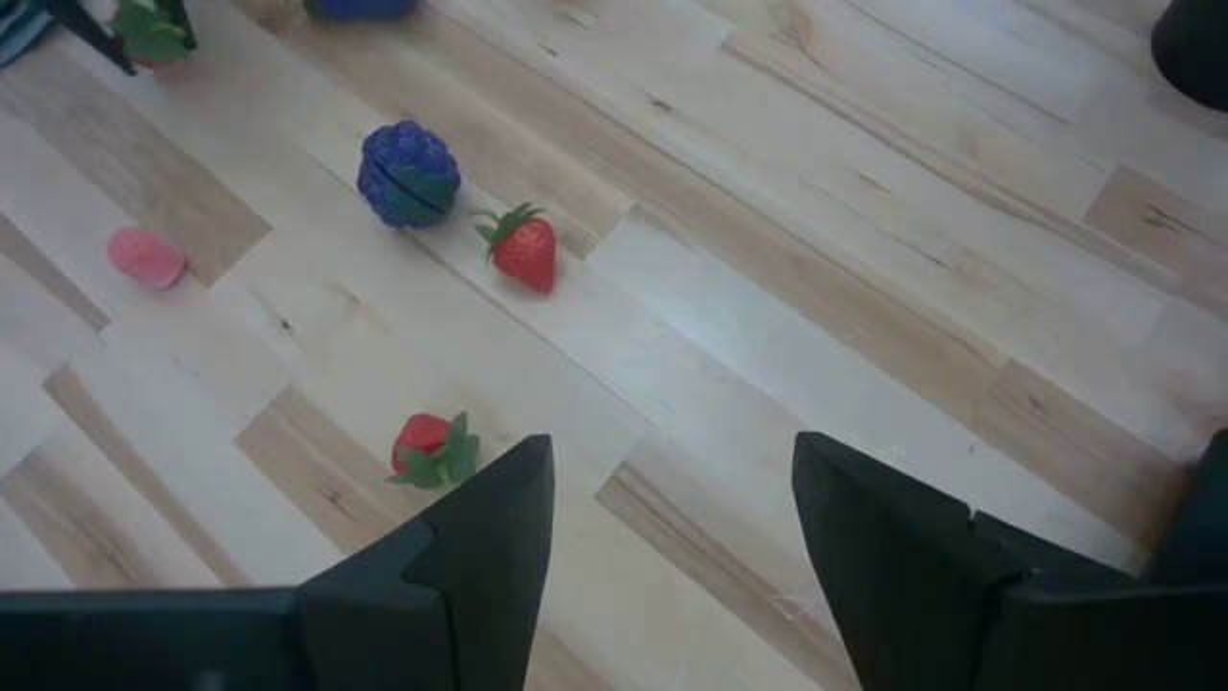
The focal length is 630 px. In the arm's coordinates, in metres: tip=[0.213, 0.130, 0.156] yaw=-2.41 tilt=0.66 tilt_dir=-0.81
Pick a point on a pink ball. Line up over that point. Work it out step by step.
Pink ball: pixel (142, 252)
Where the gripper would land: (649, 510)
Error right in the picture ≈ -0.254 m
Error up in the picture ≈ 0.123 m
Picture right, in the arm's axes = (cos(yaw), sin(yaw)) = (cos(-2.41), sin(-2.41)) = (-0.744, -0.668)
Picture up, in the arm's axes = (-sin(yaw), cos(yaw)) = (0.668, -0.744)
Move = error right × picture right + error up × picture up = -0.254 × (-0.744, -0.668) + 0.123 × (0.668, -0.744) = (0.271, 0.078) m
Goal = tip + move = (0.213, 0.130) + (0.271, 0.078) = (0.484, 0.208) m
Distance to move = √(0.271² + 0.078²) = 0.282 m
Lined up to begin with (within 0.02 m)? 0.282 ≥ 0.02, so no
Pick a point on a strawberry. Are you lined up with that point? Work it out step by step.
Strawberry: pixel (519, 237)
Where the gripper would land: (649, 510)
Error right in the picture ≈ -0.061 m
Error up in the picture ≈ 0.125 m
Picture right, in the arm's axes = (cos(yaw), sin(yaw)) = (cos(-2.41), sin(-2.41)) = (-0.744, -0.668)
Picture up, in the arm's axes = (-sin(yaw), cos(yaw)) = (0.668, -0.744)
Move = error right × picture right + error up × picture up = -0.061 × (-0.744, -0.668) + 0.125 × (0.668, -0.744) = (0.129, -0.052) m
Goal = tip + move = (0.213, 0.130) + (0.129, -0.052) = (0.342, 0.078) m
Distance to move = √(0.129² + (-0.052)²) = 0.139 m
Lined up (within 0.02 m)? 0.139 ≥ 0.02, so no
